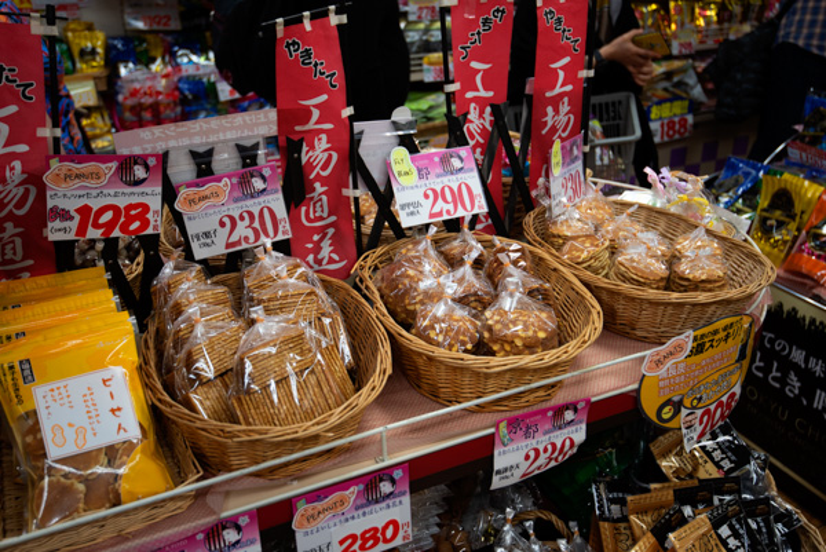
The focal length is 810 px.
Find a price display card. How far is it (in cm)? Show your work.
Location: (697, 377)
Opposite edges: (657, 424), (749, 315)
Apparent size = √((749 - 657)² + (424 - 315)²) = 143 px
Real size ≈ 22.6 cm
Distance from the camera = focal length × real size / apparent size = 810 × 22.6 / 143 = 128.0 cm
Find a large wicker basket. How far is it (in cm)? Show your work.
Location: (654, 303)
Opposite edges: (525, 234), (756, 295)
Apparent size = √((756 - 525)² + (295 - 234)²) = 239 px
Real size ≈ 40.5 cm
Distance from the camera = focal length × real size / apparent size = 810 × 40.5 / 239 = 137.3 cm
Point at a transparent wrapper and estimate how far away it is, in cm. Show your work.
Location: (287, 375)
Opposite edges: (233, 375), (348, 376)
Apparent size = √((348 - 233)² + (376 - 375)²) = 115 px
Real size ≈ 15.9 cm
Distance from the camera = focal length × real size / apparent size = 810 × 15.9 / 115 = 112.0 cm
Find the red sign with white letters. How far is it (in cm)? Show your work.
Location: (322, 142)
Opposite edges: (306, 24), (331, 274)
Apparent size = √((331 - 306)² + (274 - 24)²) = 251 px
Real size ≈ 41.9 cm
Distance from the camera = focal length × real size / apparent size = 810 × 41.9 / 251 = 135.2 cm
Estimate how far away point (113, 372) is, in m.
1.062
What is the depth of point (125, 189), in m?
1.235
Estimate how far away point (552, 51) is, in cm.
156.0
